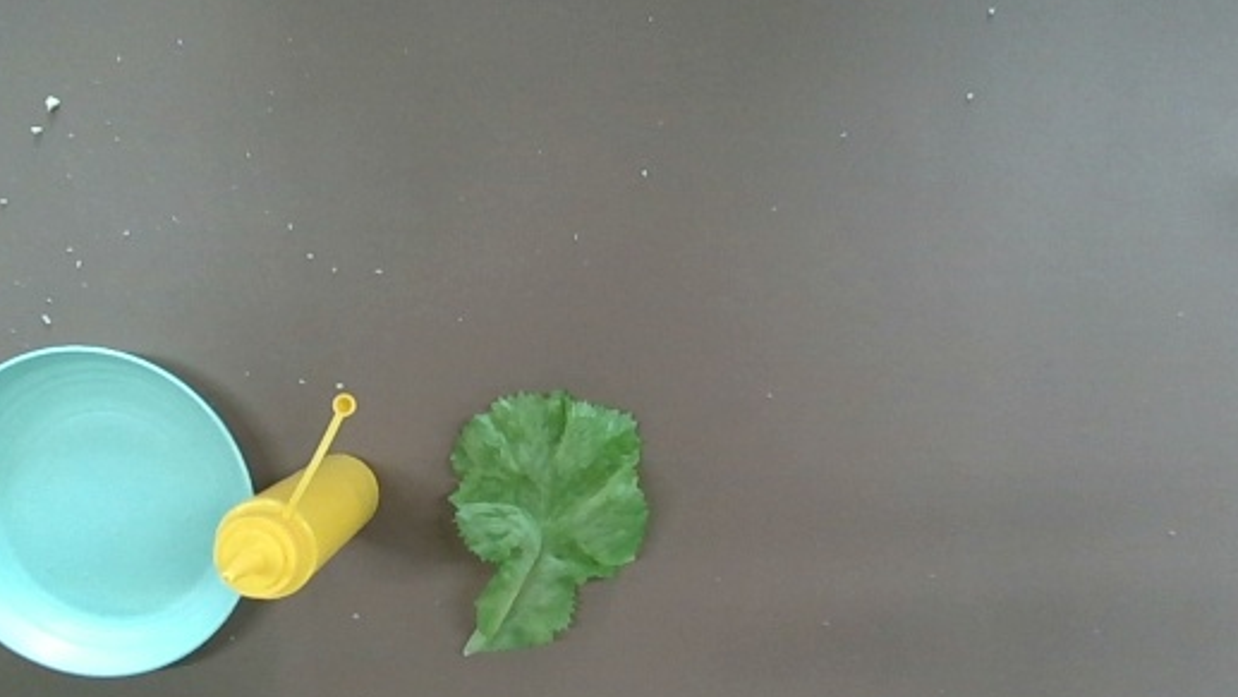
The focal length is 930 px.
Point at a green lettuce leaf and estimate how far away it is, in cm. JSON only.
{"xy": [549, 508], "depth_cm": 54.8}
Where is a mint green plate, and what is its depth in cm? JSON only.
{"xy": [82, 508], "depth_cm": 56.2}
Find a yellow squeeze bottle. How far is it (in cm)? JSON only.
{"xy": [298, 528], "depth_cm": 41.8}
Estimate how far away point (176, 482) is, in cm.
55.7
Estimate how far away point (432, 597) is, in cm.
57.1
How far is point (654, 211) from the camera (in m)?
0.530
